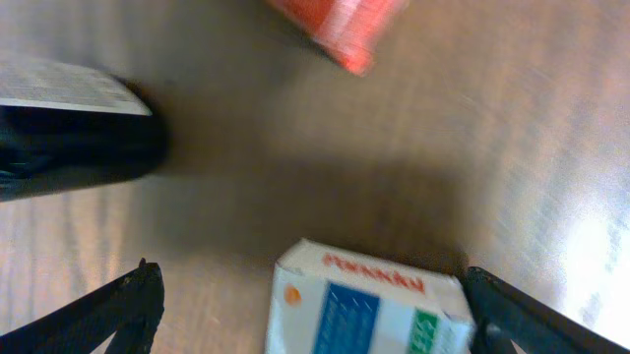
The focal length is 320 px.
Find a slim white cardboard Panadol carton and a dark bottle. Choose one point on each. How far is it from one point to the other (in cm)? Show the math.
Slim white cardboard Panadol carton: at (359, 304), depth ≈ 8.0 cm
Dark bottle: at (84, 137), depth ≈ 9.4 cm
Gap across the image ≈ 9.1 cm
Depth gap = 9.4 - 8.0 = 1.4 cm
Total distance = √(gap across the image² + depth gap²) = √(9.1² + 1.4²) = 9.2 cm
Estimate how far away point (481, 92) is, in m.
0.090
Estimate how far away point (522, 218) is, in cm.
9.0
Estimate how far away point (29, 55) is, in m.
0.153
